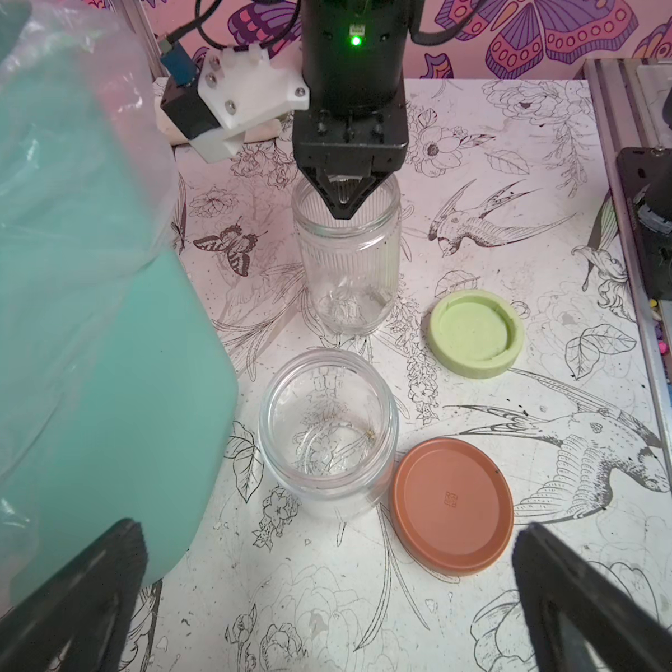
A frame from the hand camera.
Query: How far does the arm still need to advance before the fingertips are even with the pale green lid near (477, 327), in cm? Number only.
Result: 24.2
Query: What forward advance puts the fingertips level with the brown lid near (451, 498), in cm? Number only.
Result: 12.2
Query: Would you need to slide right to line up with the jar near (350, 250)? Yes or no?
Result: Yes.
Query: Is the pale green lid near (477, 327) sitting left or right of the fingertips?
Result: right
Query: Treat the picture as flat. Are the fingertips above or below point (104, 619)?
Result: Above.
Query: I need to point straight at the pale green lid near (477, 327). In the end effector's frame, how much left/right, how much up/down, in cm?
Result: right: 13.2, down: 6.4
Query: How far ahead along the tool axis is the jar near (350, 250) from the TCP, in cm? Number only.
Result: 21.3
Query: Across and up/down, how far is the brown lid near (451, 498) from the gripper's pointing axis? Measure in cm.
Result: right: 8.4, down: 12.8
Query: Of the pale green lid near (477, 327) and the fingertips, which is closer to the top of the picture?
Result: The pale green lid near (477, 327).
